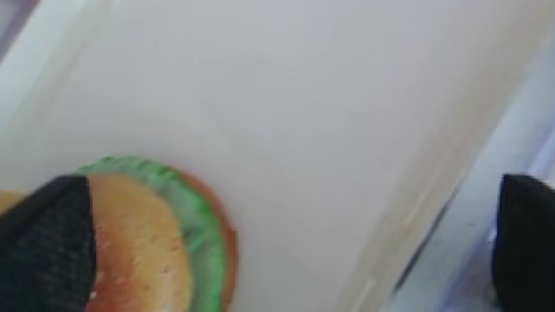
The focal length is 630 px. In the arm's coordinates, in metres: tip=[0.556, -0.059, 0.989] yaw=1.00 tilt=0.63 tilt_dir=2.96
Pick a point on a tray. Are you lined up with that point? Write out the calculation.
Tray: at (301, 10)
Spot straight below the gripper: (398, 215)
Error right in the picture ≈ -0.049 m
Error up in the picture ≈ 0.110 m
Picture right, in the arm's axes = (cos(yaw), sin(yaw)) = (cos(1.00), sin(1.00)) = (0.540, 0.841)
Picture up, in the arm's axes = (-sin(yaw), cos(yaw)) = (-0.841, 0.540)
Move = error right · picture right + error up · picture up = -0.049 · (0.540, 0.841) + 0.110 · (-0.841, 0.540) = (-0.119, 0.018) m
Target = tip + move = (0.556, -0.059) + (-0.119, 0.018) = (0.437, -0.041) m
Length of the move = √((-0.119)² + 0.018²) = 0.120 m
Lined up (within 0.02 m)? 0.120 ≥ 0.02, so no
